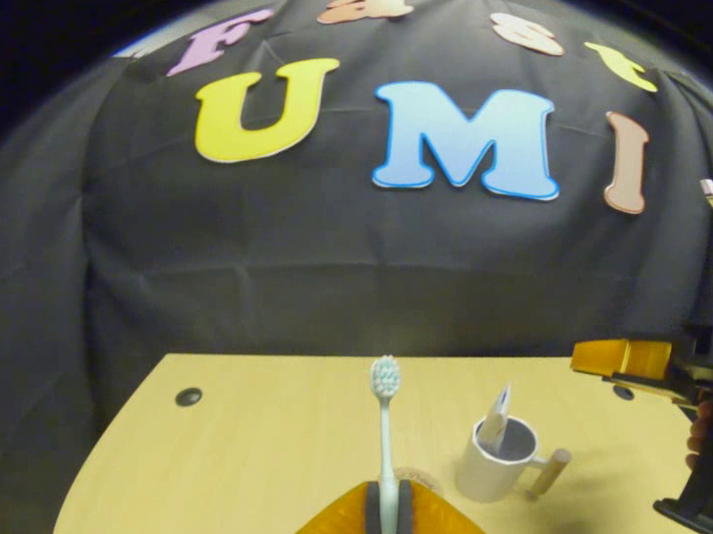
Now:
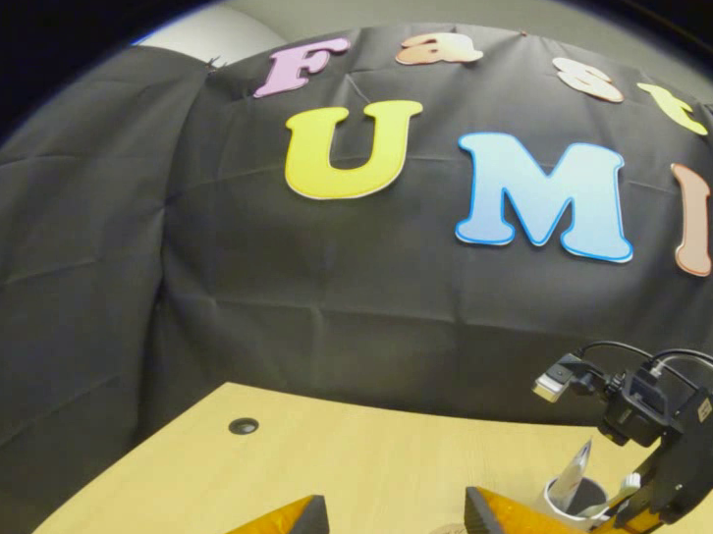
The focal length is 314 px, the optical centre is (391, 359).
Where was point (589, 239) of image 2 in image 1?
[512, 178]
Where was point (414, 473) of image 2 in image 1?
[354, 418]
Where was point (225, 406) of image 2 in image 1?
[169, 379]
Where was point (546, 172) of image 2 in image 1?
[468, 116]
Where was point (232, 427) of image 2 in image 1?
[179, 399]
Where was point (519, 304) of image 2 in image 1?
[440, 245]
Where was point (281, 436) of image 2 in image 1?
[225, 401]
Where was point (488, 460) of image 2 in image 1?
[424, 398]
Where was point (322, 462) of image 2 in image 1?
[268, 421]
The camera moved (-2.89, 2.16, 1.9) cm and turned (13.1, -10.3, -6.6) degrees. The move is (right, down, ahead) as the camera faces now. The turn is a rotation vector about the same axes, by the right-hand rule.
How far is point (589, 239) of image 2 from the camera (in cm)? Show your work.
Same point in image 1: (512, 178)
Lens distortion: too large to triangulate
Depth by eye ≈ 53.2 cm
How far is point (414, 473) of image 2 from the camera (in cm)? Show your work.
Same point in image 1: (354, 418)
Lens distortion: too large to triangulate
Depth by eye ≈ 48.3 cm
